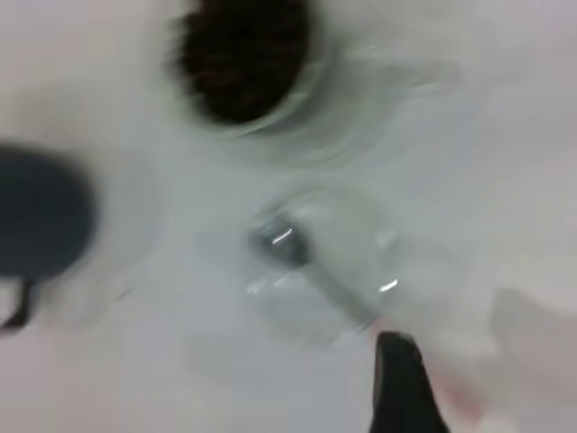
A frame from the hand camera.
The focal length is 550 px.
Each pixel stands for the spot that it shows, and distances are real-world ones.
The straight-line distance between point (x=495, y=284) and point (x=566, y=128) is 0.075 m.
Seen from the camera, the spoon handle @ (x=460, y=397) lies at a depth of 0.261 m.
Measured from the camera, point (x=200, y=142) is 0.325 m away.
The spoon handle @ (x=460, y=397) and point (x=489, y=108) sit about 0.136 m from each other.
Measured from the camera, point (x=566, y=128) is 0.241 m away.
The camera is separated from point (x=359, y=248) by 0.282 m.
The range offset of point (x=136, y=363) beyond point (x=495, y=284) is 0.088 m.
